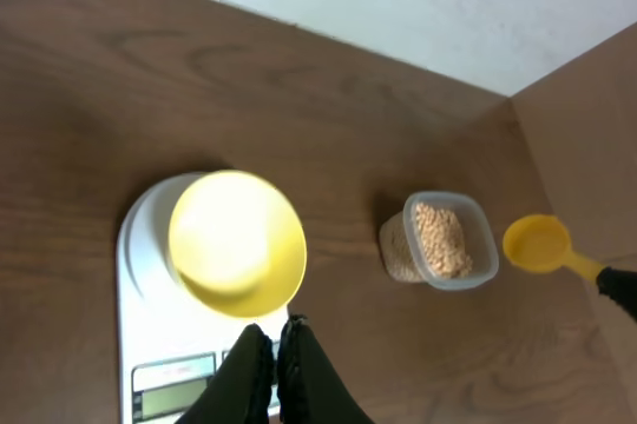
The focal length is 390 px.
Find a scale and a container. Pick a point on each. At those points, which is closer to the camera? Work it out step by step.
Scale: pixel (177, 337), depth ≈ 30.7 cm
Container: pixel (455, 201), depth ≈ 51.1 cm
Depths: 30.7 < 51.1
Closer to the camera: scale
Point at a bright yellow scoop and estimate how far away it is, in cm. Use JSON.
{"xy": [537, 245], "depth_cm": 41.9}
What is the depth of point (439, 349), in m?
0.50
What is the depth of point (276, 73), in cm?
50.4
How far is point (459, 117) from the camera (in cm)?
74.4
